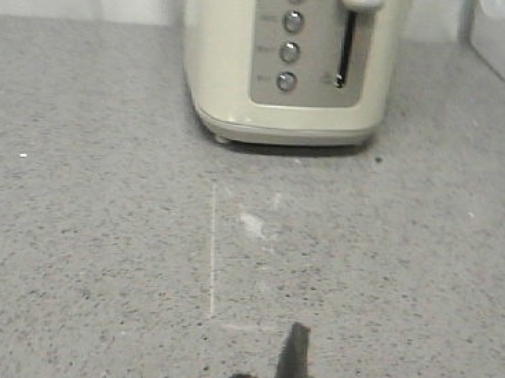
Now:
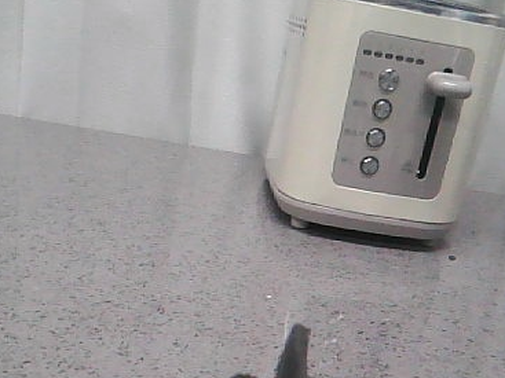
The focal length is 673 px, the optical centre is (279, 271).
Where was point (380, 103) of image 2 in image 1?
[291, 16]
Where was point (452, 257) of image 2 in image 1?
[378, 159]
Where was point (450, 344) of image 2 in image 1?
[366, 288]
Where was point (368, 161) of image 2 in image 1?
[284, 77]
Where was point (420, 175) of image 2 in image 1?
[340, 85]
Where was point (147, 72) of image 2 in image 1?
out of view
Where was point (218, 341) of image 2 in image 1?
[144, 327]
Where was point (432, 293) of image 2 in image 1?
[355, 217]
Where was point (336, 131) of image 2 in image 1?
[248, 48]
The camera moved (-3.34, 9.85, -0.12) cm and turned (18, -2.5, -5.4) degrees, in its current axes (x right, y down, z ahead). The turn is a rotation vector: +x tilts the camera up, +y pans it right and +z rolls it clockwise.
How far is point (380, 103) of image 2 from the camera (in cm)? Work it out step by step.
Match in image 1: (291, 16)
Lens distortion: small
With the camera's turn undone = (291, 16) rotated by (-18, 2.5, 5.4) degrees = (332, 242)
Shift in y = 242 - 103 = 139 px
Pixels from centre = 242 - 271 = -29 px
Depth = (focal length × move down - pixels from centre × move ahead) / shift = (673 × 9.85 - (-29) × (-0.12)) / 139 = (6629.05 - 3.48) / 139 = 6625.57 / 139 = 47.7 cm
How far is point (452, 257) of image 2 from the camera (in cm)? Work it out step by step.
Match in image 1: (378, 159)
Lens distortion: small
With the camera's turn undone = (378, 159) rotated by (-18, 2.5, 5.4) degrees = (409, 383)
Shift in y = 383 - 257 = 126 px
Pixels from centre = 383 - 271 = 112 px
Depth = (focal length × move down - pixels from centre × move ahead) / shift = (673 × 9.85 - 112 × (-0.12)) / 126 = (6629.05 - (-13.44)) / 126 = 6642.49 / 126 = 52.7 cm
